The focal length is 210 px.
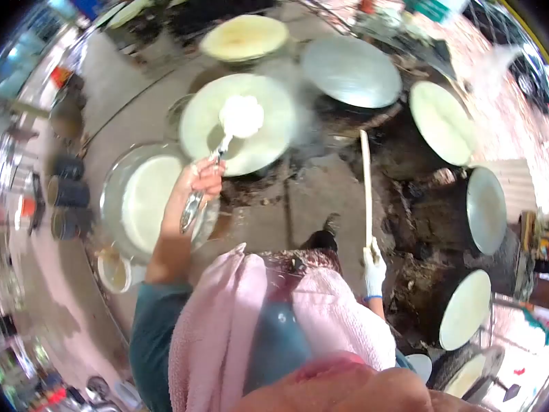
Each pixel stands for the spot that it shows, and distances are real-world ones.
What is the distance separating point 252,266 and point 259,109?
35.0 centimetres

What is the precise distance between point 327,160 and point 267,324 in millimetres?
1285

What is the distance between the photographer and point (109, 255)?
2.676 ft

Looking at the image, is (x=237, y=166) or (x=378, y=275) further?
(x=237, y=166)

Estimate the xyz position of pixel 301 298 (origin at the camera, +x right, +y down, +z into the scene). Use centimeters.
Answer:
(3.3, 11.4, 24.2)

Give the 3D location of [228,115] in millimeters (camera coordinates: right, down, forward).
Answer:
(-104, -203, 435)

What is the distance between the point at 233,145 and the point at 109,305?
202.5cm

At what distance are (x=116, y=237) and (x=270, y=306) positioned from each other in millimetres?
810

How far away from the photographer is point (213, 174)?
345 mm

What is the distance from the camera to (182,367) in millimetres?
138

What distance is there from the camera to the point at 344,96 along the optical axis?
25.38 inches

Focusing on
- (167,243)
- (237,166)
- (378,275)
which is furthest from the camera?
(237,166)

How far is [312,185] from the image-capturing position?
1385 mm

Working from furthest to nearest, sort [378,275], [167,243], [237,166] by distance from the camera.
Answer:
1. [237,166]
2. [378,275]
3. [167,243]

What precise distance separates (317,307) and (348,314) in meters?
0.040

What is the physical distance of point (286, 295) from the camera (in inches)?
10.91

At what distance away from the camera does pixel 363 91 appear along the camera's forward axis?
643 millimetres

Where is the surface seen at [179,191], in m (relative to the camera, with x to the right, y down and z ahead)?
(-0.160, -0.026, 0.331)

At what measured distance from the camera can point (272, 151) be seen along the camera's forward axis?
61.8cm

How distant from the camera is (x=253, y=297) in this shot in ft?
0.759

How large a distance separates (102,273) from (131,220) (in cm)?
44.5

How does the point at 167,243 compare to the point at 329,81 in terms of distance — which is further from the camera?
the point at 329,81
